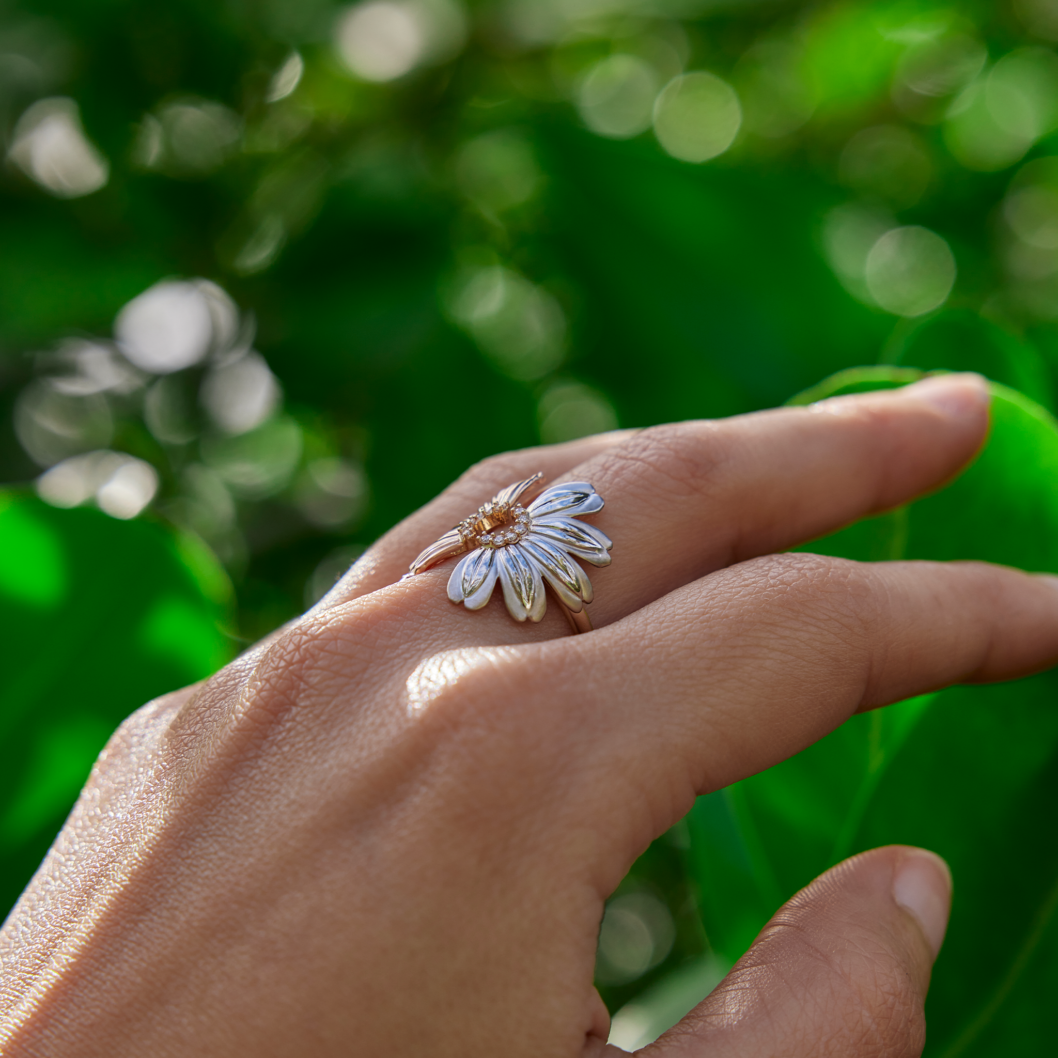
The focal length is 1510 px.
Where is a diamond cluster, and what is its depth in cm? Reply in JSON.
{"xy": [495, 526], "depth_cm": 17.3}
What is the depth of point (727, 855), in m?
0.19
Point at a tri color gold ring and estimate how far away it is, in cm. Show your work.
Location: (526, 551)
Edges: (405, 575), (606, 537)
Span in the image = sqrt((606 - 405)**2 + (575 - 537)**2) = 205 px
Physical span ~ 2.3 cm
Distance from the camera = focal length * physical span / span in the image = 1510 * 2.3 / 205 = 16.9 cm
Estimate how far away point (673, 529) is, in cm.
17.4
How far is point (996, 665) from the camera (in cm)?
16.9
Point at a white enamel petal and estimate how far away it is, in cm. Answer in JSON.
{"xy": [576, 538], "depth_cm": 16.9}
